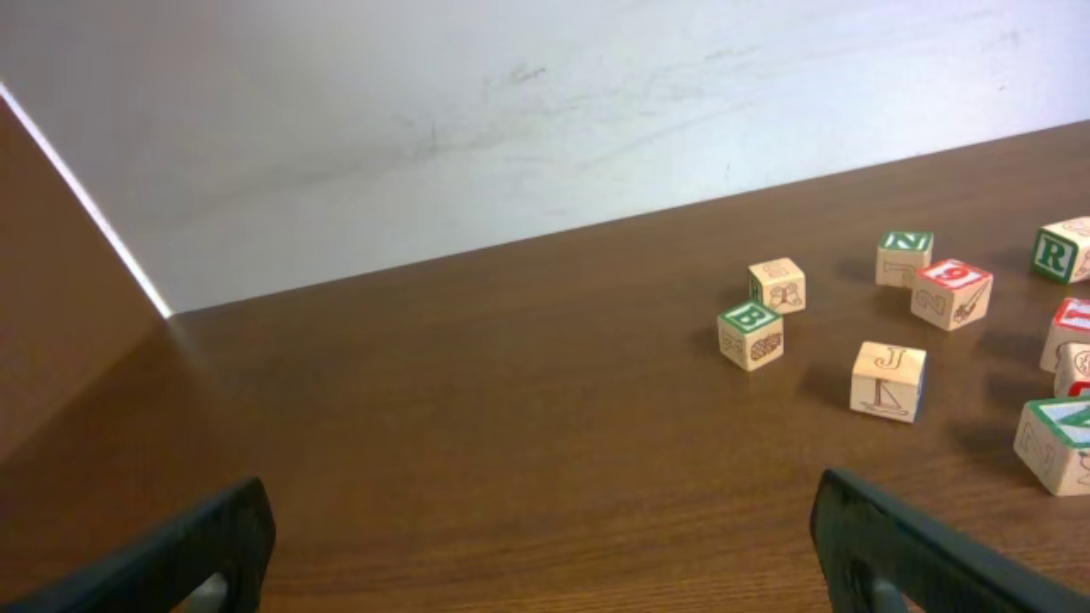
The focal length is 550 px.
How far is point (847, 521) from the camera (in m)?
0.084
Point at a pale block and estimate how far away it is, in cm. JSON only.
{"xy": [888, 372], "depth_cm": 29.3}
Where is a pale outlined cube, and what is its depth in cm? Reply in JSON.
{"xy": [751, 324], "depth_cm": 35.6}
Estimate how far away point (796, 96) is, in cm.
55.7
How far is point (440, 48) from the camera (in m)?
0.543
